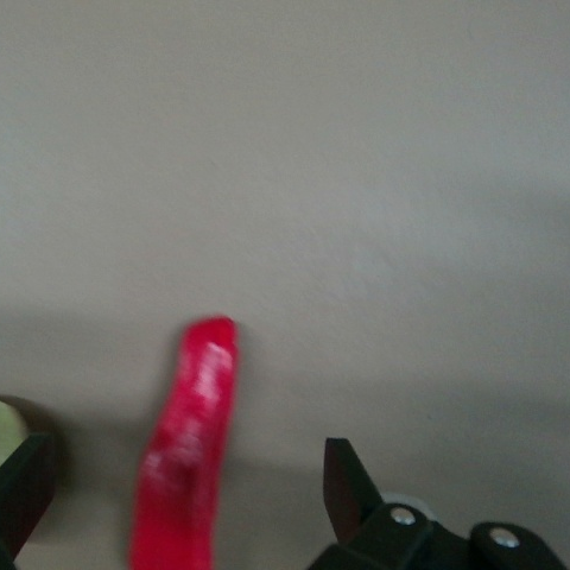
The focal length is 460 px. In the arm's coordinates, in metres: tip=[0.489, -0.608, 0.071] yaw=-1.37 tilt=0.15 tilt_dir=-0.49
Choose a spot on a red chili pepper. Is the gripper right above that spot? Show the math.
Red chili pepper: pixel (188, 445)
Spot straight below the gripper: (186, 430)
Offset right in the picture ≈ 0.001 m
Offset up in the picture ≈ -0.007 m
Picture right, in the arm's axes = (cos(yaw), sin(yaw)) = (cos(-1.37), sin(-1.37)) = (0.199, -0.980)
Picture up, in the arm's axes = (-sin(yaw), cos(yaw)) = (0.980, 0.199)
Move = offset right × picture right + offset up × picture up = 0.001 × (0.199, -0.980) + (-0.007) × (0.980, 0.199) = (-0.007, -0.002) m
New position = tip + move = (0.489, -0.608) + (-0.007, -0.002) = (0.482, -0.610) m
Length of the move = √((-0.007)² + (-0.002)²) = 0.007 m
Lined up (within 0.02 m)? 0.007 < 0.02, so yes
